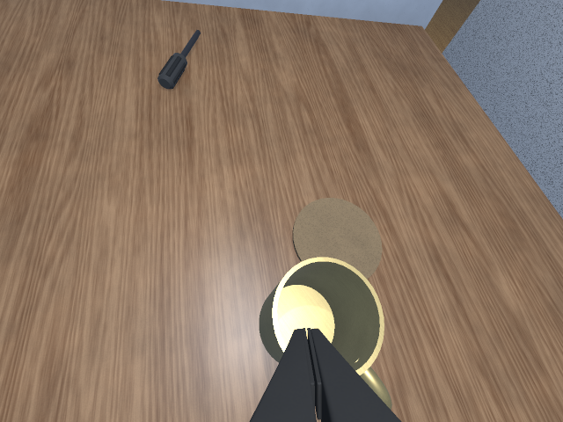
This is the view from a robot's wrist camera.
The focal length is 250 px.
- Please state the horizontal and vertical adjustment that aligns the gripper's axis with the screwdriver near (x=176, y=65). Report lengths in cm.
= left: 14.5, up: 21.2
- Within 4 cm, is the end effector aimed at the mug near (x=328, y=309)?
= No.
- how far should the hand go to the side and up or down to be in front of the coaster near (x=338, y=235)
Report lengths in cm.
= right: 5.1, up: 0.8
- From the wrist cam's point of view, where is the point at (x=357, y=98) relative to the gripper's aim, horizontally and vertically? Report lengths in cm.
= right: 10.9, up: 18.9
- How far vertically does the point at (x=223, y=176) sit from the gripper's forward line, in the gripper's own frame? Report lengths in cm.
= up: 7.1
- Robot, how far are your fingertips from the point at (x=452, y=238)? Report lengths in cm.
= 27.2
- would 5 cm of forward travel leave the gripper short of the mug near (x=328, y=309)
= Yes.
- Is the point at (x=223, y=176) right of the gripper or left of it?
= left
